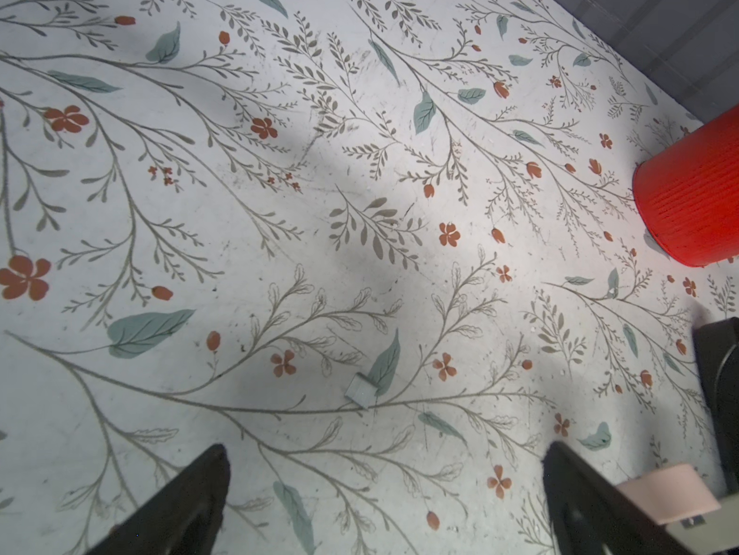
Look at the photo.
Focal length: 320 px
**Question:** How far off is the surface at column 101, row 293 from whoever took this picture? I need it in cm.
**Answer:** Approximately 14.6 cm

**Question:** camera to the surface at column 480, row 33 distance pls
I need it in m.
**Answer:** Approximately 0.283 m

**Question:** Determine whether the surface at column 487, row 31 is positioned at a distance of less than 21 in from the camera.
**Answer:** Yep

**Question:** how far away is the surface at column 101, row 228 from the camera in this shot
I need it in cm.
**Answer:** Approximately 15.3 cm

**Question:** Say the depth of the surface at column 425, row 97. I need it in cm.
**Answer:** Approximately 23.9 cm

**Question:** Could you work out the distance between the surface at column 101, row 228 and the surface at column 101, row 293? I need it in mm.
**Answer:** Approximately 29 mm

